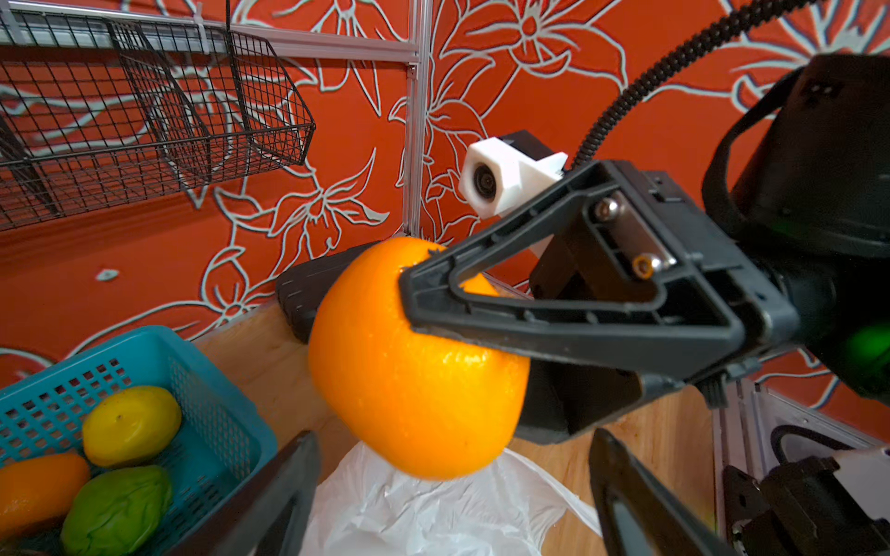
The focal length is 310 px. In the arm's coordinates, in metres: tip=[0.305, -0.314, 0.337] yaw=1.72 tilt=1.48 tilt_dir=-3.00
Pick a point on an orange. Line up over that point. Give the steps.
Orange: at (424, 394)
Spot straight below the gripper: (449, 447)
Gap right in the image ~ -0.009 m
Gap up in the image ~ 0.003 m
Image right, in the arm's axes = (cos(yaw), sin(yaw)) = (cos(1.72), sin(1.72)) = (-0.149, 0.989)
Image up, in the arm's axes = (-sin(yaw), cos(yaw)) = (-0.989, -0.149)
Move = gap right * image right + gap up * image up = -0.009 * (-0.149, 0.989) + 0.003 * (-0.989, -0.149) = (-0.002, -0.009) m
Goal = tip + move = (0.305, -0.314) + (-0.002, -0.009) = (0.303, -0.323) m
Length of the move = sqrt((-0.002)**2 + (-0.009)**2) = 0.009 m
Lined up already (within 0.02 m)? 0.009 < 0.02, so yes
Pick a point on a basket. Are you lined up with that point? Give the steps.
Basket: at (224, 445)
Spot straight below the gripper: (449, 447)
Gap right in the image ~ -0.225 m
Gap up in the image ~ 0.144 m
Image right, in the arm's axes = (cos(yaw), sin(yaw)) = (cos(1.72), sin(1.72)) = (-0.149, 0.989)
Image up, in the arm's axes = (-sin(yaw), cos(yaw)) = (-0.989, -0.149)
Move = gap right * image right + gap up * image up = -0.225 * (-0.149, 0.989) + 0.144 * (-0.989, -0.149) = (-0.109, -0.244) m
Goal = tip + move = (0.305, -0.314) + (-0.109, -0.244) = (0.196, -0.558) m
Length of the move = sqrt((-0.109)**2 + (-0.244)**2) = 0.267 m
Lined up (within 0.02 m)? 0.267 >= 0.02, so no
